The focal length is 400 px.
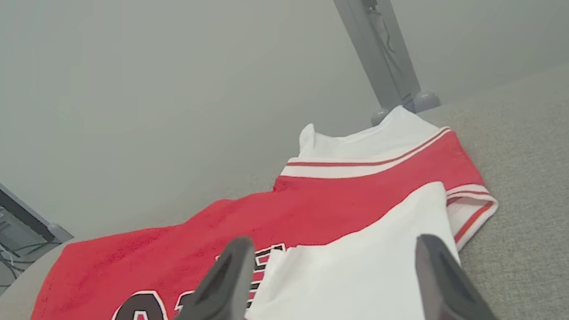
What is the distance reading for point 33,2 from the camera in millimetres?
699

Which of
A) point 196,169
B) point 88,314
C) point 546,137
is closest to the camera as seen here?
point 546,137

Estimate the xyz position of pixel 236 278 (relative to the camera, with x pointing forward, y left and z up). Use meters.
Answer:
(0.089, 0.010, -0.026)

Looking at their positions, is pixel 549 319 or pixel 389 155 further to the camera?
pixel 389 155

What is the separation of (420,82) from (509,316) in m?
0.51

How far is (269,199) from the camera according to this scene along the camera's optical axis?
33.8cm

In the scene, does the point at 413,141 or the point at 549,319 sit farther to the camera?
the point at 413,141

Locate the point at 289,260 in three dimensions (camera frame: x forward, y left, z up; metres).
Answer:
(0.247, -0.004, -0.062)

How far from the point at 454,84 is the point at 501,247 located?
0.47 m

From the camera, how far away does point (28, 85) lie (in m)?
0.82

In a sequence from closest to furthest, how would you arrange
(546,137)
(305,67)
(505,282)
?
(505,282) → (546,137) → (305,67)

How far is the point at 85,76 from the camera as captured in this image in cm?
77.3

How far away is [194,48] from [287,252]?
20.28 inches

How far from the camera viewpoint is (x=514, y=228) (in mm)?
200

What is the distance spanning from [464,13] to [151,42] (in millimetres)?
488

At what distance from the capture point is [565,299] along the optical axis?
0.16 m

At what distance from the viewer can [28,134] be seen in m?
0.91

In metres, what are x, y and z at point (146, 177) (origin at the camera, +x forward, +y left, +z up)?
(0.915, 0.297, -0.038)

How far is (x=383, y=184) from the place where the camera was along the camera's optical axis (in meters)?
0.27

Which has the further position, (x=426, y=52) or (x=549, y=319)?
(x=426, y=52)

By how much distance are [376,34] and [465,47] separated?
0.431 ft

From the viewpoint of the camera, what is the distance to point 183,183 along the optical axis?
2.949 ft

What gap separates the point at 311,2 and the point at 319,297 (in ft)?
1.57
